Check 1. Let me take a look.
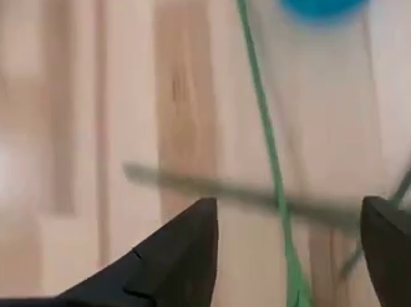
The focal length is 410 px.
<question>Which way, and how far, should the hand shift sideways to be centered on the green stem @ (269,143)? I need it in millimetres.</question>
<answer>left 2</answer>
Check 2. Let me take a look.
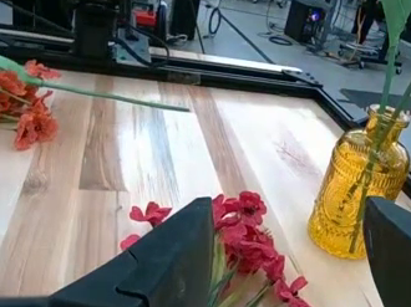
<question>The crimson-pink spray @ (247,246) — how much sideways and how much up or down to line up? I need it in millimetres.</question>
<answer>left 16, down 105</answer>
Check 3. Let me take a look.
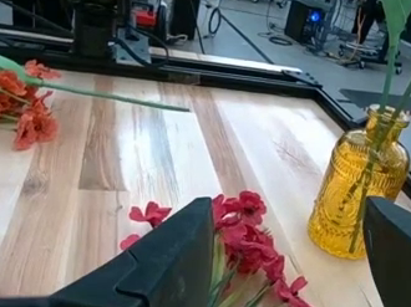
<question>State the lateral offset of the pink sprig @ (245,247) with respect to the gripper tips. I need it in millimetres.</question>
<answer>left 16</answer>
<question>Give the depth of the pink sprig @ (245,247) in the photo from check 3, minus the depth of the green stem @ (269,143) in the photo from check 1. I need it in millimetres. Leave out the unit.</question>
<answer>45</answer>
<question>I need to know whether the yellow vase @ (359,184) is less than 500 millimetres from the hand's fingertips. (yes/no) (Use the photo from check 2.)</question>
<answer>Yes.</answer>
